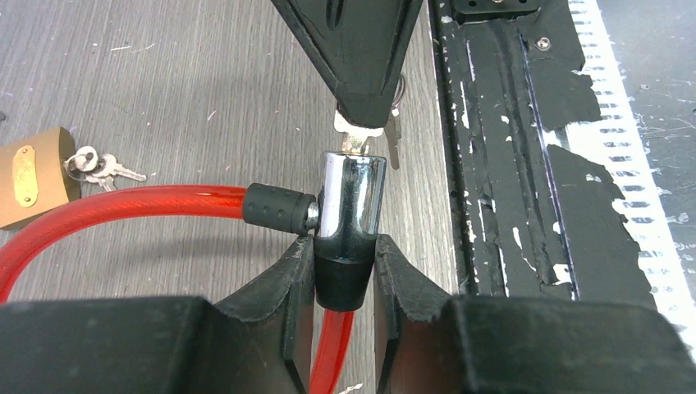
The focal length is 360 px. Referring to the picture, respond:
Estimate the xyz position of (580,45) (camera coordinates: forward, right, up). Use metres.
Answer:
(0.275, 0.183, 0.121)

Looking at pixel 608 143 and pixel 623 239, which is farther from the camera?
pixel 608 143

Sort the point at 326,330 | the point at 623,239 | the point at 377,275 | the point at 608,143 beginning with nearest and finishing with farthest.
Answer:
the point at 377,275
the point at 326,330
the point at 623,239
the point at 608,143

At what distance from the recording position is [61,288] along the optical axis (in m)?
0.24

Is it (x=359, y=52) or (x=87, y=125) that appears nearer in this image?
(x=359, y=52)

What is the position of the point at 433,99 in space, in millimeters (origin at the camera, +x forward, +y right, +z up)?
(268, 65, 76)

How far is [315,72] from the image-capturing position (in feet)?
0.93

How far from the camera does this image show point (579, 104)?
25.9 centimetres

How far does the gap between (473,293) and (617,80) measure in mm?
199

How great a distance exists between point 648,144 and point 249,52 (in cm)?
30.8

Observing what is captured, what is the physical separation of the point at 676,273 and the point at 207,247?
29.9 cm

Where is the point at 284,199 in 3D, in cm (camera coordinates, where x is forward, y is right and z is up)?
(13.3, -2.4, 0.0)

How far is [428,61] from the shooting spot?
280mm

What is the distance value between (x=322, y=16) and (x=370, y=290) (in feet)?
0.55

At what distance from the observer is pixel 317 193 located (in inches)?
9.76

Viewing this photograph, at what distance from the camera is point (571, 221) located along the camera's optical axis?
23.1cm

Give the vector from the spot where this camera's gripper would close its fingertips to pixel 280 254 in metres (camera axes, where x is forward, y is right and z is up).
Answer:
(0.087, -0.042, -0.019)

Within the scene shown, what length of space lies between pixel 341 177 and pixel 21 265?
6.45 inches

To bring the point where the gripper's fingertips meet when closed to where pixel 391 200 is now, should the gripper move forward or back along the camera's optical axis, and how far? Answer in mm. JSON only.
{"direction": "forward", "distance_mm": 95}

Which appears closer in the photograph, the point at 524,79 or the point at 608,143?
the point at 608,143

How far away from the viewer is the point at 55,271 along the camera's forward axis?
0.790 ft

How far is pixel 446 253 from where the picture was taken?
231 millimetres

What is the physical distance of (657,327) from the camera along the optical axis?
3.2 centimetres

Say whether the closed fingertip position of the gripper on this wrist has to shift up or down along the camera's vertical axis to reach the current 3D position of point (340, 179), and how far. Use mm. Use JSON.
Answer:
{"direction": "up", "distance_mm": 25}

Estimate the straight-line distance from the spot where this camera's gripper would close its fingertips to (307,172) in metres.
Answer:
0.11

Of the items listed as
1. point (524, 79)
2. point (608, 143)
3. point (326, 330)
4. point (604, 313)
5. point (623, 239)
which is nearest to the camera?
point (604, 313)

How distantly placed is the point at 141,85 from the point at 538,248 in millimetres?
323
